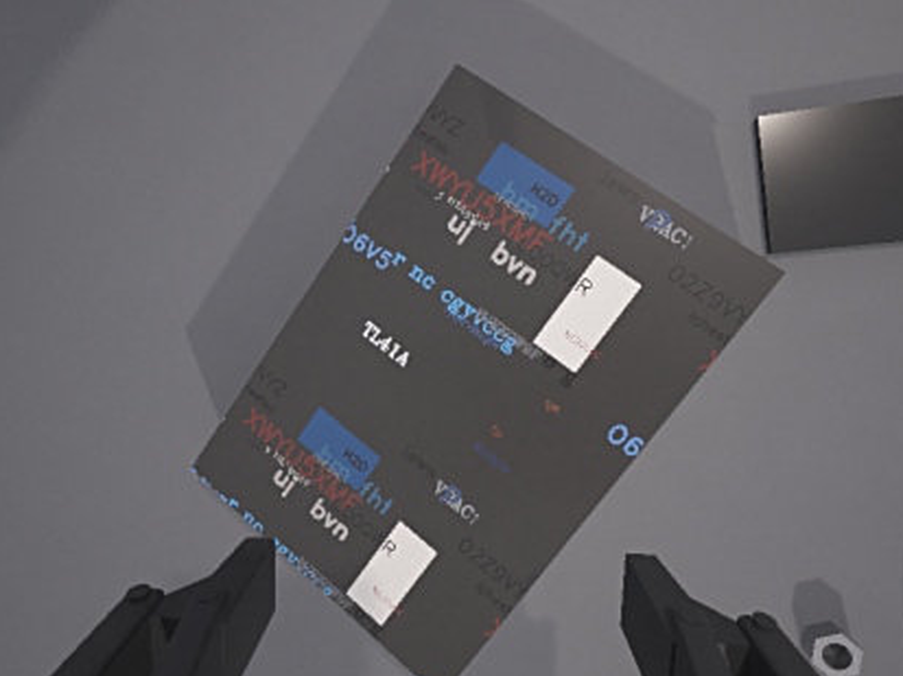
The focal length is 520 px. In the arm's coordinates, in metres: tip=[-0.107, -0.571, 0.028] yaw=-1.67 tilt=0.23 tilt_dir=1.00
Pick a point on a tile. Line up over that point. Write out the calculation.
Tile: at (845, 176)
Where the gripper would land: (488, 483)
Error right in the image ≈ 0.133 m
Error up in the image ≈ 0.126 m
Image right, in the arm's axes = (cos(yaw), sin(yaw)) = (cos(-1.67), sin(-1.67)) = (-0.099, -0.995)
Image up, in the arm's axes = (-sin(yaw), cos(yaw)) = (0.995, -0.099)
Move = error right · image right + error up · image up = 0.133 · (-0.099, -0.995) + 0.126 · (0.995, -0.099) = (0.112, -0.145) m
New position = tip + move = (-0.107, -0.571) + (0.112, -0.145) = (0.005, -0.716) m
Distance to move = √(0.112² + (-0.145)²) = 0.183 m
Already lined up (within 0.02 m)? 0.183 ≥ 0.02, so no
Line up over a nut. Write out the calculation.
Nut: at (838, 661)
Where the gripper would land: (488, 483)
Error right in the image ≈ 0.137 m
Error up in the image ≈ -0.064 m
Image right, in the arm's axes = (cos(yaw), sin(yaw)) = (cos(-1.67), sin(-1.67)) = (-0.099, -0.995)
Image up, in the arm's axes = (-sin(yaw), cos(yaw)) = (0.995, -0.099)
Move = error right · image right + error up · image up = 0.137 · (-0.099, -0.995) + (-0.064) · (0.995, -0.099) = (-0.077, -0.130) m
New position = tip + move = (-0.107, -0.571) + (-0.077, -0.130) = (-0.184, -0.701) m
Distance to move = √((-0.077)² + (-0.130)²) = 0.151 m
Already lined up (within 0.02 m)? 0.151 ≥ 0.02, so no
